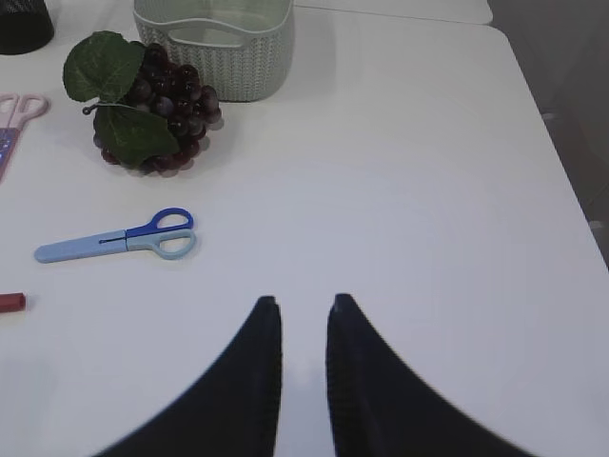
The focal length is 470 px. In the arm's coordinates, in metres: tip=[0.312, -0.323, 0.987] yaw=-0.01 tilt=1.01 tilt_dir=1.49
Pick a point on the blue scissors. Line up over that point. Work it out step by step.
Blue scissors: pixel (119, 237)
Where the gripper would land: (259, 436)
Offset right in the picture: about -0.121 m
Offset up in the picture: about 0.151 m
Picture right, in the arm's axes = (cos(yaw), sin(yaw)) = (cos(-0.01), sin(-0.01)) = (1.000, -0.010)
Picture up, in the arm's axes = (-sin(yaw), cos(yaw)) = (0.010, 1.000)
Move = offset right * picture right + offset up * picture up = -0.121 * (1.000, -0.010) + 0.151 * (0.010, 1.000) = (-0.119, 0.152) m
Target = tip + move = (0.312, -0.323) + (-0.119, 0.152) = (0.193, -0.171) m
Distance to move = sqrt((-0.119)^2 + 0.152^2) = 0.193 m
Lined up before moving (within 0.02 m)? 0.193 >= 0.02, so no
